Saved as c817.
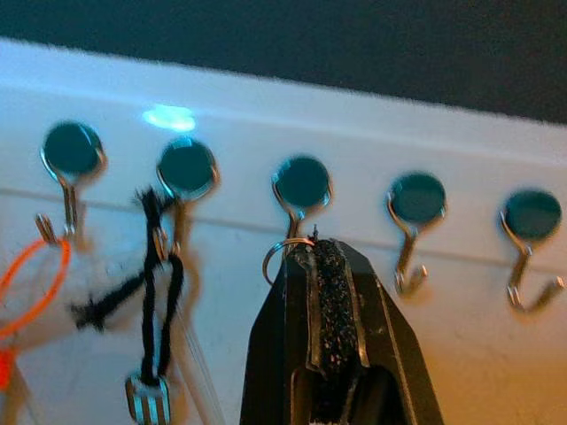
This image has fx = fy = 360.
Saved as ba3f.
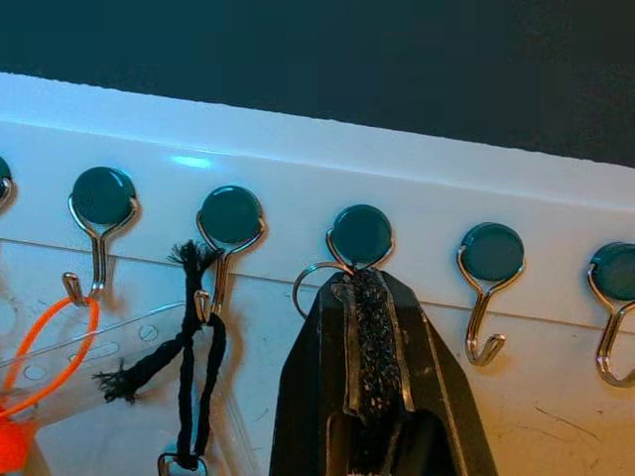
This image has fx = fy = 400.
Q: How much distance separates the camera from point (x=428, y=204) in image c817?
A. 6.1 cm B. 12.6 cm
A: B. 12.6 cm
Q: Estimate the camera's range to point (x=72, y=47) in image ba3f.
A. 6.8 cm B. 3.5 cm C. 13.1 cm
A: C. 13.1 cm
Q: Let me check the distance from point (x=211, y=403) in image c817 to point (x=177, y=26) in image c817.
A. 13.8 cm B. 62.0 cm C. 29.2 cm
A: A. 13.8 cm
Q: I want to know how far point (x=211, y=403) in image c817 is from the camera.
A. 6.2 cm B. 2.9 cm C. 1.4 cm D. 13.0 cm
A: D. 13.0 cm
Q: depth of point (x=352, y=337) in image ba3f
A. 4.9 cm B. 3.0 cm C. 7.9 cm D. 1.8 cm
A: C. 7.9 cm
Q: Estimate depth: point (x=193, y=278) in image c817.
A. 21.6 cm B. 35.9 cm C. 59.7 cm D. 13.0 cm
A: D. 13.0 cm
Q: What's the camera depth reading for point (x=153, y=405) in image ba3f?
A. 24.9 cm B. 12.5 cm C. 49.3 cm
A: B. 12.5 cm
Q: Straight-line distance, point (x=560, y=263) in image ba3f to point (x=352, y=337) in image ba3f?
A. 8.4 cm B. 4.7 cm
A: A. 8.4 cm
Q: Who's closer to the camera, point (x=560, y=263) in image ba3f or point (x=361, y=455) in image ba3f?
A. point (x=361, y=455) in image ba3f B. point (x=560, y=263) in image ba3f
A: A. point (x=361, y=455) in image ba3f
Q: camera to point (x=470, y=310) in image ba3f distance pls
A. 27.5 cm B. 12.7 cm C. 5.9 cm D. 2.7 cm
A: B. 12.7 cm
